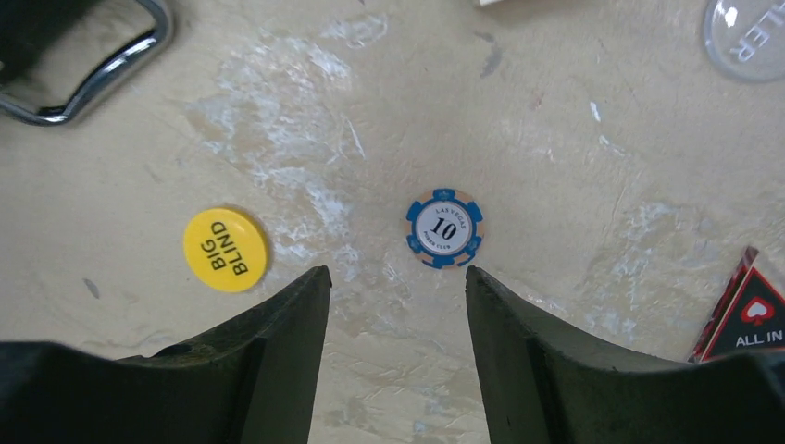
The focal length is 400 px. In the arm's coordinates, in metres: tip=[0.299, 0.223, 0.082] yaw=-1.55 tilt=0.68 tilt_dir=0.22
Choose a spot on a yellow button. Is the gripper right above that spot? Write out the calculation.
Yellow button: pixel (224, 240)
Where the gripper would land: (414, 258)
Offset right in the picture ≈ -0.106 m
Offset up in the picture ≈ 0.006 m
Picture right, in the arm's axes = (cos(yaw), sin(yaw)) = (cos(-1.55), sin(-1.55)) = (0.021, -1.000)
Picture up, in the arm's axes = (-sin(yaw), cos(yaw)) = (1.000, 0.021)
Move = offset right × picture right + offset up × picture up = -0.106 × (0.021, -1.000) + 0.006 × (1.000, 0.021) = (0.004, 0.106) m
Goal = tip + move = (0.299, 0.223) + (0.004, 0.106) = (0.303, 0.329) m
Distance to move = √(0.004² + 0.106²) = 0.106 m
Lined up (within 0.02 m)? 0.106 ≥ 0.02, so no
